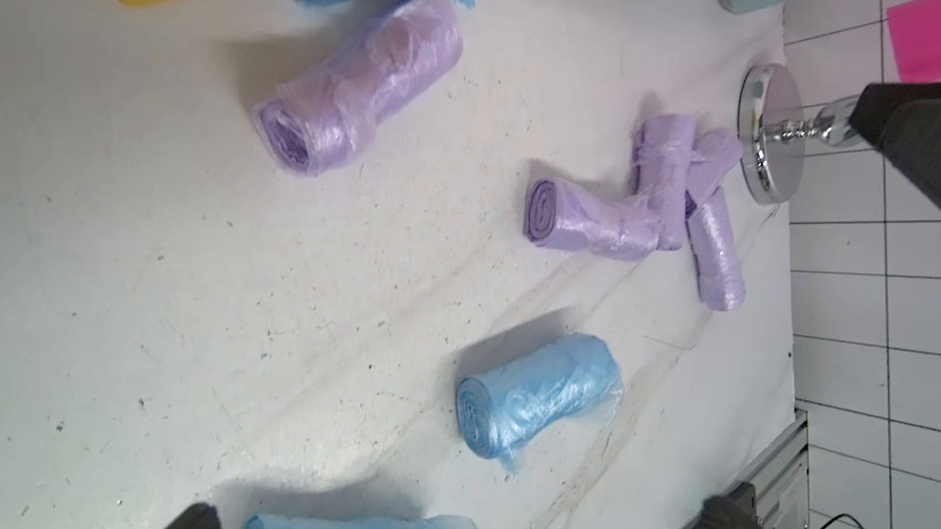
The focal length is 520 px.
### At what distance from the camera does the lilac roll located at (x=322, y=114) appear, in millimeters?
Its depth is about 202 millimeters.

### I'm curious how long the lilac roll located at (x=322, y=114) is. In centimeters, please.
I'd say 10.5 centimeters.

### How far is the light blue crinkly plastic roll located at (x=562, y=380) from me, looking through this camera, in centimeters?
It's roughly 29.9 centimeters from the lens.

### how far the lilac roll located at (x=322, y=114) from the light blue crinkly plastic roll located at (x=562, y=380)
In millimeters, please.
Close to 196 millimeters.

